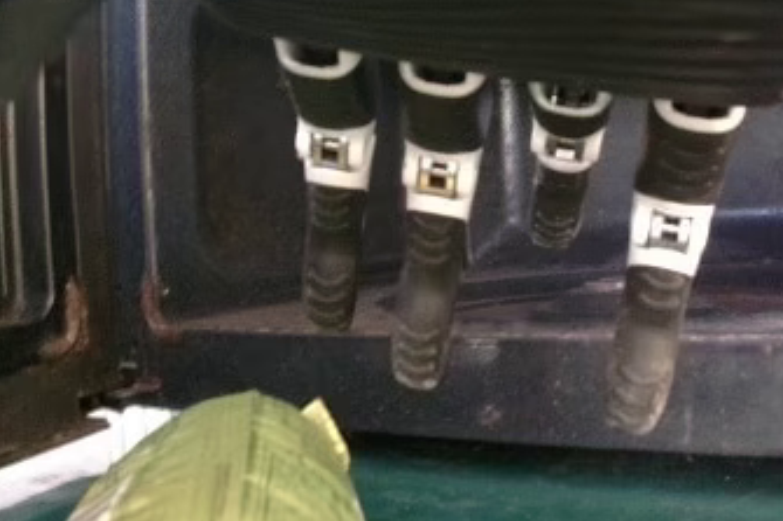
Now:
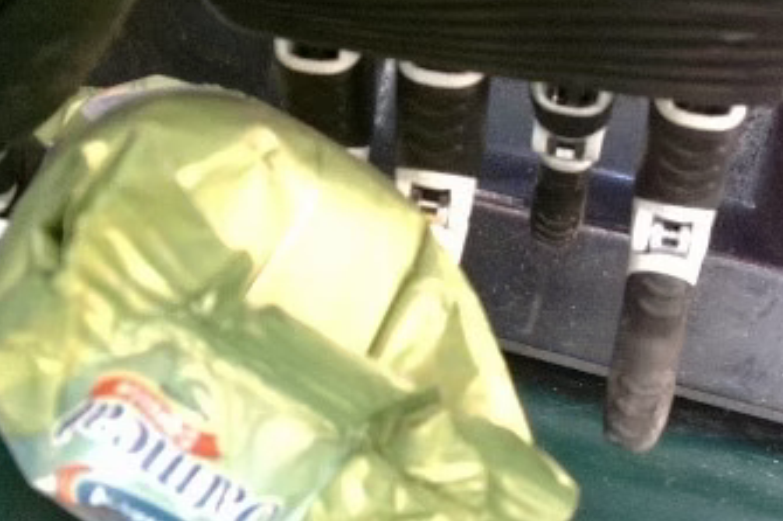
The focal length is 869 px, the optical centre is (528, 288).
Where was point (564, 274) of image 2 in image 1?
[708, 383]
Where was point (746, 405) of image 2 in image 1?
out of view
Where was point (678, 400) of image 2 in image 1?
out of view
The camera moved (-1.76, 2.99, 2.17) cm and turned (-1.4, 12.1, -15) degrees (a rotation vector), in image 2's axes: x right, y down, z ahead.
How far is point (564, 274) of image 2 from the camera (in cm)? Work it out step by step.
In image 1: (708, 383)
Lens distortion: small
Corrected for the turn = (708, 383) rotated by (1.4, -12.1, 15) degrees = (497, 379)
Disparity in y = 379 - 274 = 105 px
Pixels from centre = 379 - 288 = 91 px
Depth = (focal length * move down - pixels from centre * move ahead) / disparity = (869 * 2.99 - 91 * 2.17) / 105 = (2598.31 - 197.47) / 105 = 2400.84 / 105 = 22.9 cm
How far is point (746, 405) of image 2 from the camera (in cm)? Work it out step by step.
In image 1: out of view, so can't triangulate
Estimated depth ~ 21.7 cm
